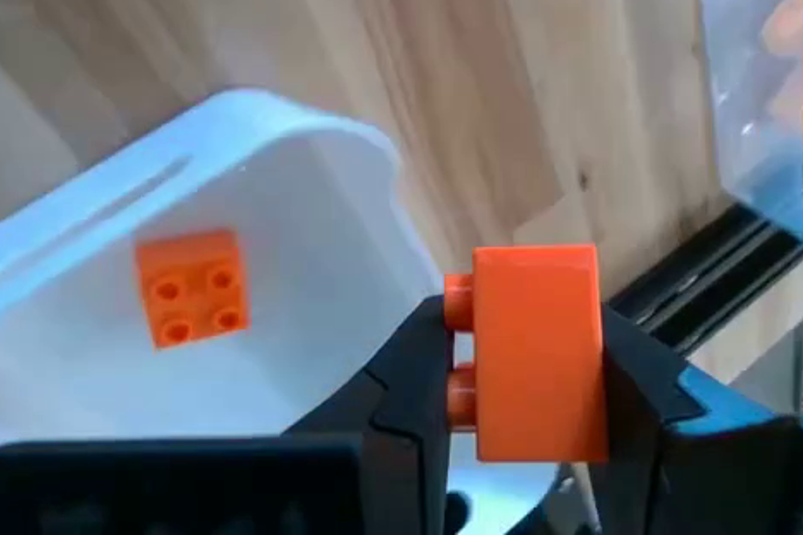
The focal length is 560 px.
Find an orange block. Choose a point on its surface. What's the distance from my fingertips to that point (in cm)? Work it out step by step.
Where the fingertips would meet: at (508, 324), depth: about 10.9 cm
Orange block: at (191, 268), depth: about 17.8 cm
Ahead = object depth - fingertip depth = 17.8 - 10.9 = 6.9 cm
Right of the fingertips: about -9.5 cm
Down from the fingertips: about -0.6 cm
Total distance = sqrt(ahead^2 + right^2 + down^2) = sqrt(6.9^2 + (-9.5)^2 + (-0.6)^2) = 11.8 cm
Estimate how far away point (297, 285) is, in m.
0.228
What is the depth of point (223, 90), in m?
0.185
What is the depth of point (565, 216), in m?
0.292
